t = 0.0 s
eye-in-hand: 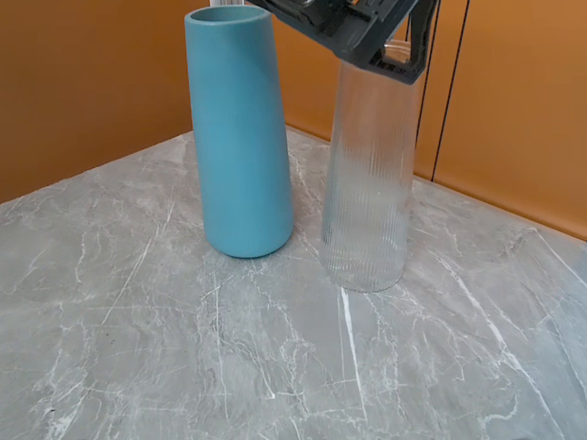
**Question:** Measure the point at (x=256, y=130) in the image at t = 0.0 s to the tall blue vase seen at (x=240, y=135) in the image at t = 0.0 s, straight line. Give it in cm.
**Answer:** Somewhere around 1.4 cm.

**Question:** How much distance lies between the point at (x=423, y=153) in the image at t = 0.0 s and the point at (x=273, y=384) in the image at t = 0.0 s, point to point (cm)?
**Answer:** I'd say 40.5 cm.

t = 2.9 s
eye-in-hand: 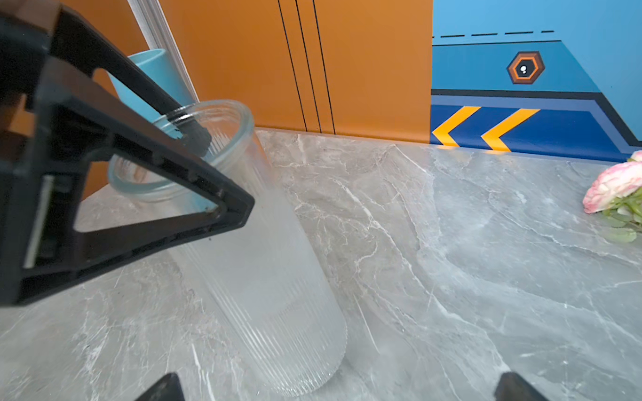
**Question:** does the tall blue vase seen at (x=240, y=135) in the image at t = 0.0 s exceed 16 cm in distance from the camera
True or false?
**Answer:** true

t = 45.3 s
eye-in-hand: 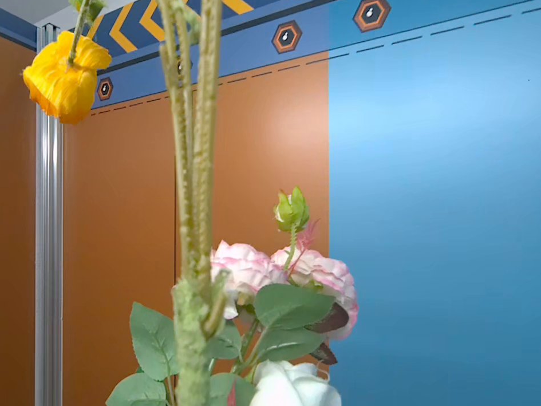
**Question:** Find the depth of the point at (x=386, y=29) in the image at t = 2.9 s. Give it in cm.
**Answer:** Depth: 51.5 cm.

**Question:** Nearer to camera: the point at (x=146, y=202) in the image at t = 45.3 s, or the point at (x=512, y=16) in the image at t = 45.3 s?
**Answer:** The point at (x=512, y=16) in the image at t = 45.3 s sits closer.

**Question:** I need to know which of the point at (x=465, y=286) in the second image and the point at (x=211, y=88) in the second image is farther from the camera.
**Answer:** I'd go with the point at (x=211, y=88) in the second image.

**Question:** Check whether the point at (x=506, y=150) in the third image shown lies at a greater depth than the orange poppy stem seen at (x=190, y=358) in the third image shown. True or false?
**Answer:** true

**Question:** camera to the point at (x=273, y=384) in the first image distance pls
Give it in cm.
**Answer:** Close to 32.2 cm.

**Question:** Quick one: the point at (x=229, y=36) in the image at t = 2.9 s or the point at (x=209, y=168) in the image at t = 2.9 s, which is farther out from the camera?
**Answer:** The farther one is the point at (x=229, y=36) in the image at t = 2.9 s.

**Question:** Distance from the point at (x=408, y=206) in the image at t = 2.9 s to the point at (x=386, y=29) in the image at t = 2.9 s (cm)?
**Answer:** It comes to 28.0 cm.

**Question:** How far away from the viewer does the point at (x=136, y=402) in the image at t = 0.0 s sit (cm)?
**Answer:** That's 31.0 cm.

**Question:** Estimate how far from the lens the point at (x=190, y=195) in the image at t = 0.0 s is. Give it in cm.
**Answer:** I'd say 54.2 cm.

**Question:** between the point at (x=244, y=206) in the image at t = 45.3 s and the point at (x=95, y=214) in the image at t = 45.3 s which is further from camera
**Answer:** the point at (x=95, y=214) in the image at t = 45.3 s

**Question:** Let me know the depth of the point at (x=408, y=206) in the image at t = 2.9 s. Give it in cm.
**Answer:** Maybe 43.4 cm.

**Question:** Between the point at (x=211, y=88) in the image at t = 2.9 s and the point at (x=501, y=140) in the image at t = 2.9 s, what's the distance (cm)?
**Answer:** Best guess: 65.7 cm.

